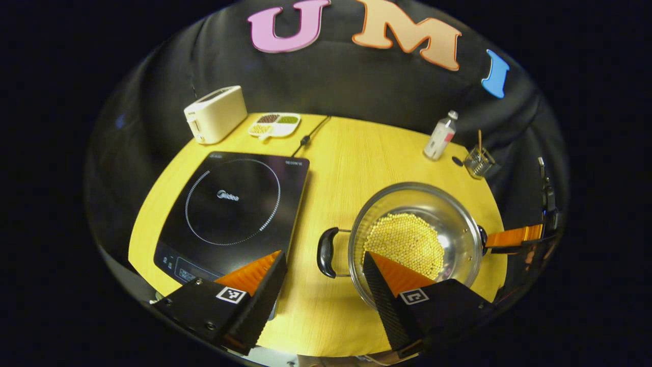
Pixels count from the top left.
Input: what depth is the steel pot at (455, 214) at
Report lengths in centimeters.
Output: Looks like 24.1 centimeters.
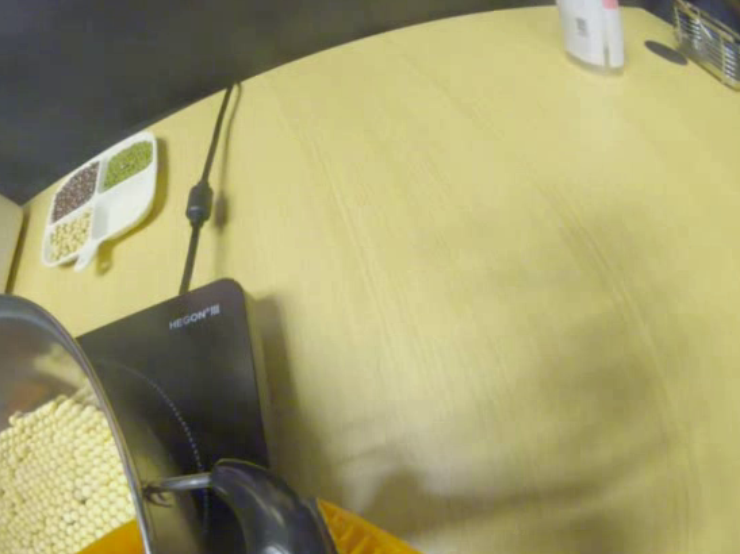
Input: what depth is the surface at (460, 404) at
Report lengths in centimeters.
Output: Looks like 18.8 centimeters.
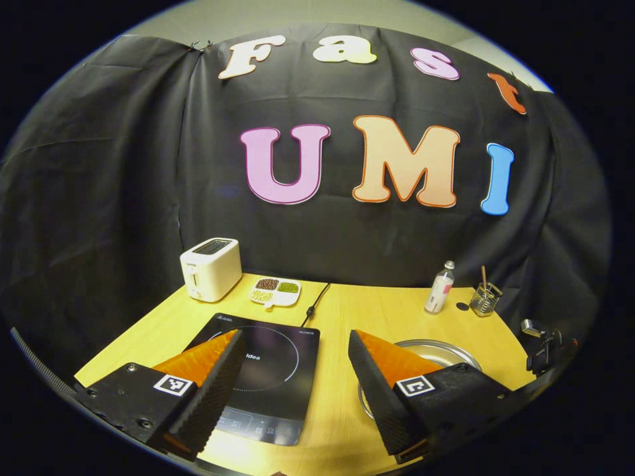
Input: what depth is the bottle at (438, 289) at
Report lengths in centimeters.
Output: Looks like 52.4 centimeters.
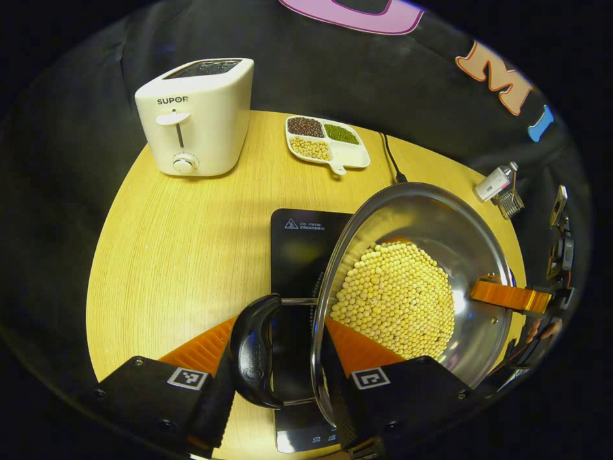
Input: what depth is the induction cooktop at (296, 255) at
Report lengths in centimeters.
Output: Looks like 19.0 centimeters.
